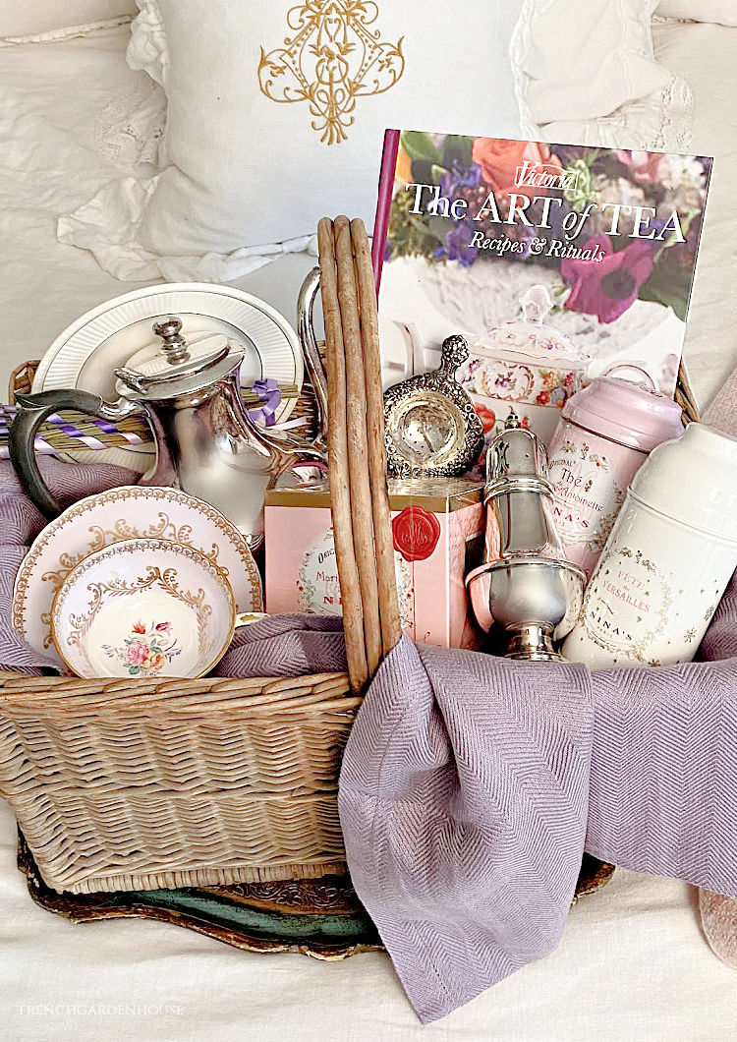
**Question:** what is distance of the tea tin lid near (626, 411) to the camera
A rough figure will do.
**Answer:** In this image, the depth of the tea tin lid near (626, 411) is roughly 0.96 m.

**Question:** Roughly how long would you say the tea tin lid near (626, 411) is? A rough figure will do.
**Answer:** Measured along its longest side, the tea tin lid near (626, 411) is about 0.07 m.

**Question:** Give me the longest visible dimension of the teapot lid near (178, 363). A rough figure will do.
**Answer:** The real-world length of the teapot lid near (178, 363) comes to approximately 0.08 m.

